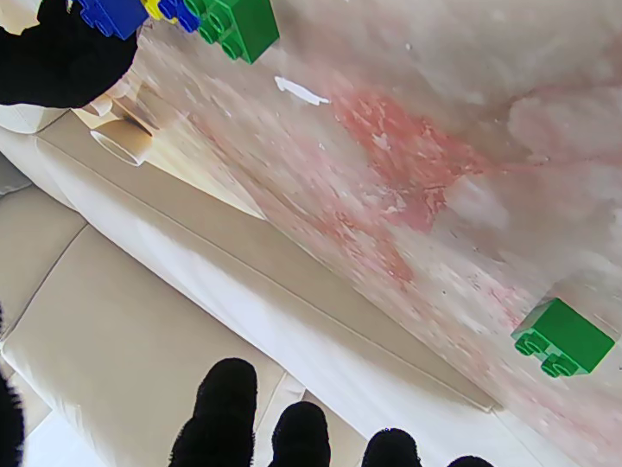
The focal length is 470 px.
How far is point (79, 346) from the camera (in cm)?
60.1
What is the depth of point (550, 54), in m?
0.122
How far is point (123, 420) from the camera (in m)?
0.559
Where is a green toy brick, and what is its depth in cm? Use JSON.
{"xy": [557, 337], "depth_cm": 21.7}
